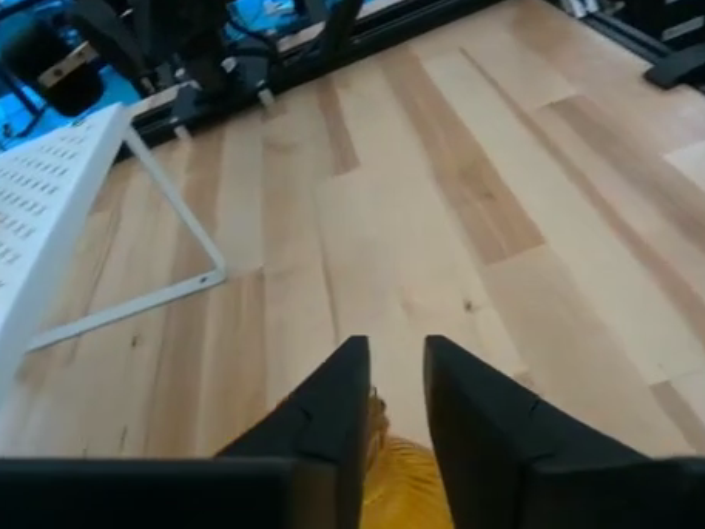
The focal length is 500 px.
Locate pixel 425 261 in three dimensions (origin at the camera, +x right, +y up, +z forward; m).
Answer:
(0.046, 0.002, 0.320)

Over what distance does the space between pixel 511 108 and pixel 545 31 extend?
0.465 ft

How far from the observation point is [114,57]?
36.8 centimetres

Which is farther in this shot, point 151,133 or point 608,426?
point 151,133

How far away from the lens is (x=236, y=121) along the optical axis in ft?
1.992

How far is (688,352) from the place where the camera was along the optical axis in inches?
8.61

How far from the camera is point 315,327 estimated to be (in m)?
0.312

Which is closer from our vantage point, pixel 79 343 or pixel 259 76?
pixel 79 343

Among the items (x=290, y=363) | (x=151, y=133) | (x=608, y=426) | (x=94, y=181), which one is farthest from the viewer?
(x=151, y=133)

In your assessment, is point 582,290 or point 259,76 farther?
point 259,76

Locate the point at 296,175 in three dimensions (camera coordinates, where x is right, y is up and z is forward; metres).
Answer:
(-0.051, 0.082, 0.461)

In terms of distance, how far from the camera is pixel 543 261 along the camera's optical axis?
0.286m

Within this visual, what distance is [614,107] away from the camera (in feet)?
1.200

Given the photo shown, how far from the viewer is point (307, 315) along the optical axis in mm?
323

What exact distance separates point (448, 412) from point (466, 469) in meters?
0.010

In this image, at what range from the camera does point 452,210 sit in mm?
347

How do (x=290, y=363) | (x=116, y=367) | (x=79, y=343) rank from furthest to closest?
(x=79, y=343) > (x=116, y=367) > (x=290, y=363)

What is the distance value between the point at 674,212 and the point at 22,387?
46.3 cm

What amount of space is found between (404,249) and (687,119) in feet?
0.675

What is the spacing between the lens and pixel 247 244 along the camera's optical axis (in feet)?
1.334

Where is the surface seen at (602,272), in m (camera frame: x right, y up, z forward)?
(0.134, -0.004, 0.266)

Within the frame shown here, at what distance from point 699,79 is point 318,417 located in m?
0.410

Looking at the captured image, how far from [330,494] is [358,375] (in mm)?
34
